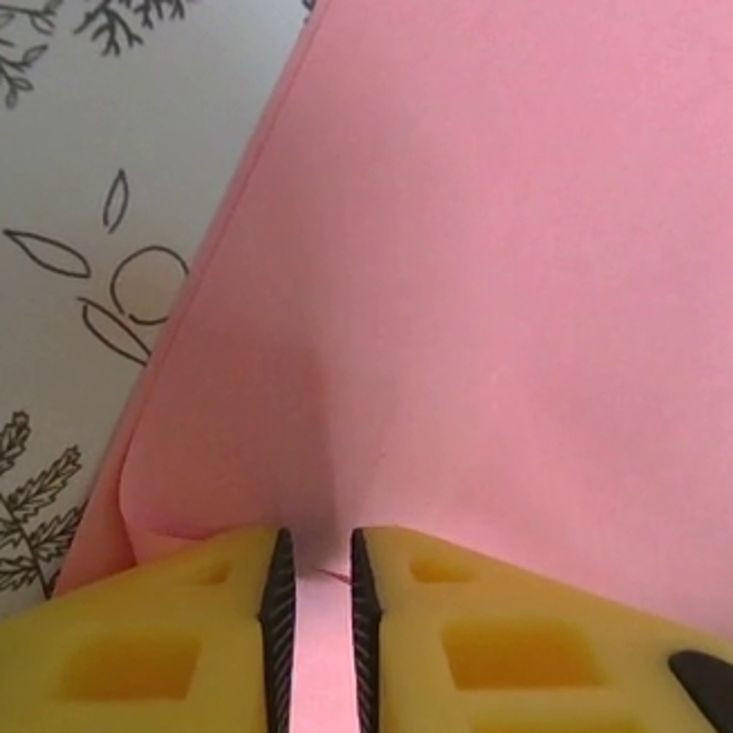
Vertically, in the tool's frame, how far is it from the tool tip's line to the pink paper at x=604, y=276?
Up 23 millimeters.
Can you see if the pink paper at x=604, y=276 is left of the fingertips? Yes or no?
No.
